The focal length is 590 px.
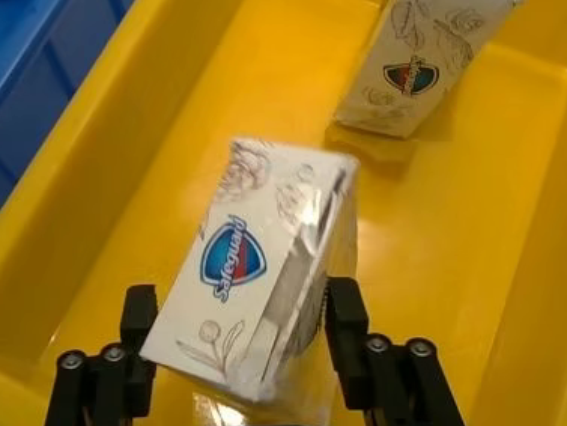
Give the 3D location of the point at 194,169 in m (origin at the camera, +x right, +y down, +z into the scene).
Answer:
(-0.039, -0.019, 0.255)

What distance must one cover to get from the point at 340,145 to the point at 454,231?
0.194ft

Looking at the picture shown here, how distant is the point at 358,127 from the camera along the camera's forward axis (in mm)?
258

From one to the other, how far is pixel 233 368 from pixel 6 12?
0.239 metres

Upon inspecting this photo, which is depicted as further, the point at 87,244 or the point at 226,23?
the point at 226,23

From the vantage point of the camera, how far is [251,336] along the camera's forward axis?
0.457ft

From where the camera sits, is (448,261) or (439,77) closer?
(439,77)

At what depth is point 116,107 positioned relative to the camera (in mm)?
203

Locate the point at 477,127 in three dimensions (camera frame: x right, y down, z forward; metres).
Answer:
(0.084, -0.037, 0.268)

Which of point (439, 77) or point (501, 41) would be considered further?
point (501, 41)

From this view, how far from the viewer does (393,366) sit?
0.151 m

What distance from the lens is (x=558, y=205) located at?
23.3 centimetres

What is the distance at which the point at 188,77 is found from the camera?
0.847 feet

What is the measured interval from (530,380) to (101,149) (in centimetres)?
15.9

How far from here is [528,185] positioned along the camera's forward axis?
0.259 meters

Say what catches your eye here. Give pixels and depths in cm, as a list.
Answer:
- small yellow bin (6, 289): 17.9 cm

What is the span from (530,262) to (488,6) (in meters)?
0.104

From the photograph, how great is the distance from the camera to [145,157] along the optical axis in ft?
0.807
